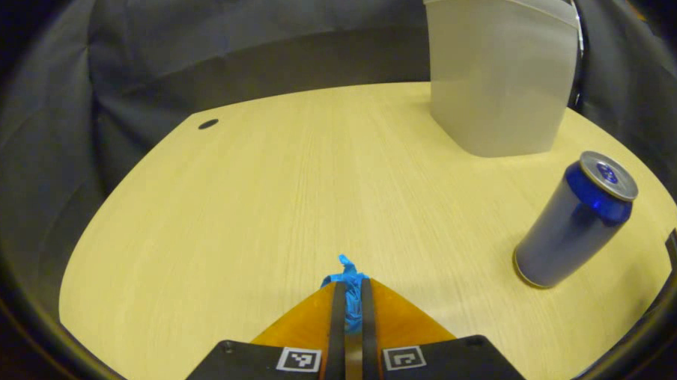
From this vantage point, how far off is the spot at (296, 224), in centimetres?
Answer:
About 24.8 centimetres from the camera.
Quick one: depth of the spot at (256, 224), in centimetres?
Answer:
About 25.4 centimetres.
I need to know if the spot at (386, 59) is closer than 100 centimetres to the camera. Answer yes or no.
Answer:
yes
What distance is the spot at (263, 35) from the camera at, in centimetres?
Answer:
That's 50.2 centimetres.
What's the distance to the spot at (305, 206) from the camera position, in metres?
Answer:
Approximately 0.267 metres.
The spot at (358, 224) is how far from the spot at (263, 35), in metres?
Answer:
Around 0.622 metres, point to point.
